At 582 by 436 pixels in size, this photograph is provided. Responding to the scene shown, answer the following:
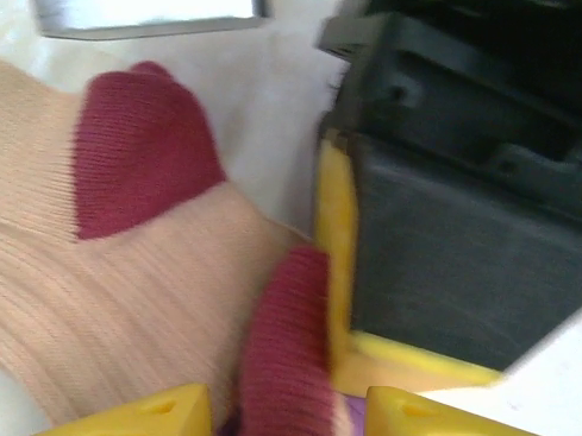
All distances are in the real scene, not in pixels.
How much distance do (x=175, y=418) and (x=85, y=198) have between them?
80 millimetres

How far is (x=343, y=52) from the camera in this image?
11.8cm

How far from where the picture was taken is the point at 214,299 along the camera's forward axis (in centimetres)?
13.7

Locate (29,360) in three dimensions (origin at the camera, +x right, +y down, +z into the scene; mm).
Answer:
(-70, 38, 122)

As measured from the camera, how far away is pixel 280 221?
0.151 metres

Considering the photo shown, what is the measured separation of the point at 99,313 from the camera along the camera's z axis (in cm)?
13.0

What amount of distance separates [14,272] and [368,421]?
104mm

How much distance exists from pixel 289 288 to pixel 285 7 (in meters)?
0.117

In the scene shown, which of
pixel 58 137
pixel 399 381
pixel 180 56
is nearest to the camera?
pixel 399 381

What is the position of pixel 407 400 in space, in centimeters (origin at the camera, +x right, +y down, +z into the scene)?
(2.1, 3.2, 8.1)

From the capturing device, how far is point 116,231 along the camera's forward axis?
13.5 cm

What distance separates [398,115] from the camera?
80 mm

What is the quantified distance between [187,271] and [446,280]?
7.9 centimetres

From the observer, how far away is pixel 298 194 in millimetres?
156

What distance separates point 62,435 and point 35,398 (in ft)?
0.207

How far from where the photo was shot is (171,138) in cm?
13.8

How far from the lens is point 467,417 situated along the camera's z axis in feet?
0.244

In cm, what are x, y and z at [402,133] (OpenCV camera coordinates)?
(2.0, -1.5, 8.3)

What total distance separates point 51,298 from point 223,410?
5.7 centimetres

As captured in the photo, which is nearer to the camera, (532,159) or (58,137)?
(532,159)

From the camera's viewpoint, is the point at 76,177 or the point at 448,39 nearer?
the point at 448,39

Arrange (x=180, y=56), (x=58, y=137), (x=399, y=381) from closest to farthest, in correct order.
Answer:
(x=399, y=381) < (x=58, y=137) < (x=180, y=56)

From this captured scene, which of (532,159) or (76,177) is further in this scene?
(76,177)
